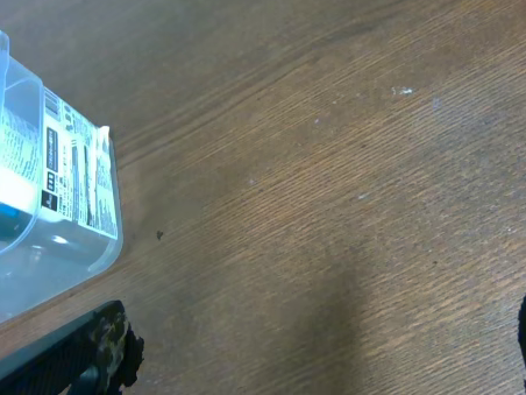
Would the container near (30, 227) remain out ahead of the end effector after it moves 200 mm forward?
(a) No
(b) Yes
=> (a) No
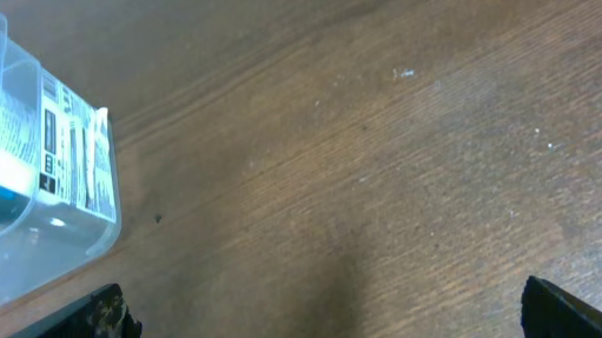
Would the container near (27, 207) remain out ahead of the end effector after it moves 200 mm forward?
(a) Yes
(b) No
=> (b) No
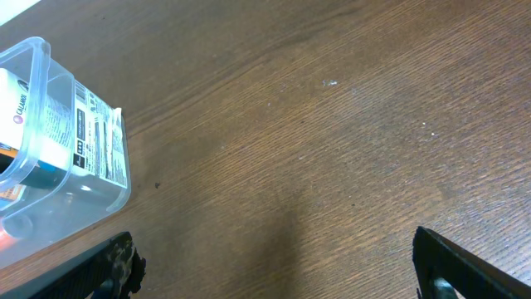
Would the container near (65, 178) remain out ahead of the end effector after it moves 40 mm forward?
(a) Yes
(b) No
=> (a) Yes
